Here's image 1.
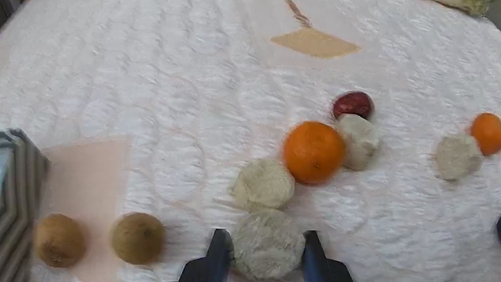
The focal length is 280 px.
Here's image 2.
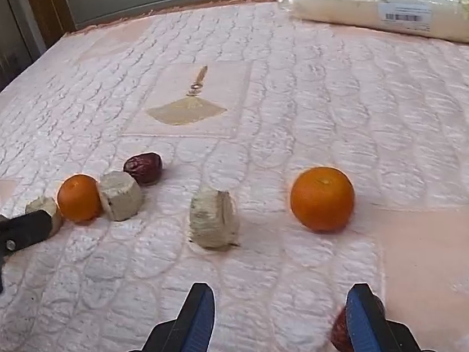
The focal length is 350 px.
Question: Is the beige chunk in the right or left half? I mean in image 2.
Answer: Left.

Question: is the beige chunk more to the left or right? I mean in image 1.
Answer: Right.

